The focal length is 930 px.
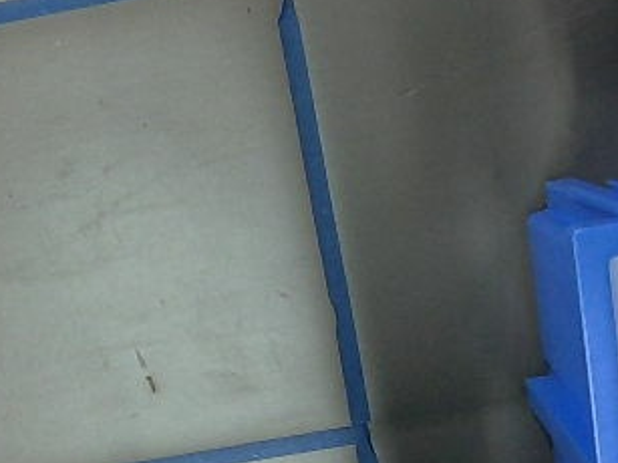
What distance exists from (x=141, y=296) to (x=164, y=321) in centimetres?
1.8

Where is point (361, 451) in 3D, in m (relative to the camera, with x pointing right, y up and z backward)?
(0.029, -0.124, -0.520)

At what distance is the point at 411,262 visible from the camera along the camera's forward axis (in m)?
0.51

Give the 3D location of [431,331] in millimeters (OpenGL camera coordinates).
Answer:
(67, -55, -510)

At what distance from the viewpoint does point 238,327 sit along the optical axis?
20.19 inches

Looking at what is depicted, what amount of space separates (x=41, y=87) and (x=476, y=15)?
0.766 feet

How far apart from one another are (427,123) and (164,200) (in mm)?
148

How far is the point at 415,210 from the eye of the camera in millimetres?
502

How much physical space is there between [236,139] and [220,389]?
0.14m

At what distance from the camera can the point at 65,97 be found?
1.638 feet

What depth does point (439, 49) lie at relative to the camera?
0.49 m

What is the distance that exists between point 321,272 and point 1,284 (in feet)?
0.58

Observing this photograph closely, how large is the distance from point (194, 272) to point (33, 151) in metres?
0.11

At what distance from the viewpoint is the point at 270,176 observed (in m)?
0.50

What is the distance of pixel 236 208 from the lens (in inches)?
19.86

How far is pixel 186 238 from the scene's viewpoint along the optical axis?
507mm

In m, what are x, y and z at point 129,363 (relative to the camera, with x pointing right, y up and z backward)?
(-0.100, -0.073, -0.517)

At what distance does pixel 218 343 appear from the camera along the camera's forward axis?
1.687 feet
